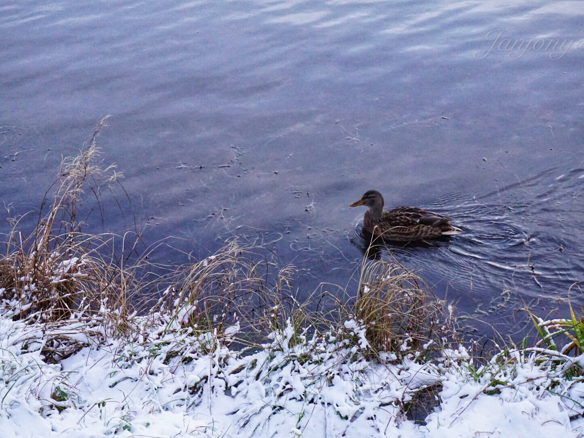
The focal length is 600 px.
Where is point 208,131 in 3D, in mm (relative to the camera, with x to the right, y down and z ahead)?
(-1130, -1190, 8164)

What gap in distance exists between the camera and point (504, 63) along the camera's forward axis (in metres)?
9.71

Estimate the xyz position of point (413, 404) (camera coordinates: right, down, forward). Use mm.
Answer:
(711, 1081, 3524)

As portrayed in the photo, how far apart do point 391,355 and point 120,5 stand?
1133 cm

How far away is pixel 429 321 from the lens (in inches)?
179

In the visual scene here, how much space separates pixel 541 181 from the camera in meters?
6.80

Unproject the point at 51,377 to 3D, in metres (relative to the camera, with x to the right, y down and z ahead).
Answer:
(-1.37, 0.90, 3.42)

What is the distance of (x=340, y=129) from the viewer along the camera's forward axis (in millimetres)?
8075

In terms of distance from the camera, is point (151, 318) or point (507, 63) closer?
point (151, 318)

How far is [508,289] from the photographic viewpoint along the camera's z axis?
5.25m

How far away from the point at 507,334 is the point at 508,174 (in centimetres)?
289

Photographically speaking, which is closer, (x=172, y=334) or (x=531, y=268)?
(x=172, y=334)

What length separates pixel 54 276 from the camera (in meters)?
4.41

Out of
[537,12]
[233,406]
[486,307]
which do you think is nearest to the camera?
[233,406]

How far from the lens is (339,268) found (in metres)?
5.75

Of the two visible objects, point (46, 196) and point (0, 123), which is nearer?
point (46, 196)

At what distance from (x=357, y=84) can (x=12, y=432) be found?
7.29m

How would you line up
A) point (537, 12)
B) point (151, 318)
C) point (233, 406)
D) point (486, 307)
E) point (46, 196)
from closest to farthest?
point (233, 406) → point (151, 318) → point (486, 307) → point (46, 196) → point (537, 12)

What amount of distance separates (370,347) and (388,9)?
9.85m

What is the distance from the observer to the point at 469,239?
6188 millimetres

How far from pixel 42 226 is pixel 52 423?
7.43 ft

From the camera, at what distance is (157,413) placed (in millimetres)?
3409

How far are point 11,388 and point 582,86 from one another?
8499 millimetres
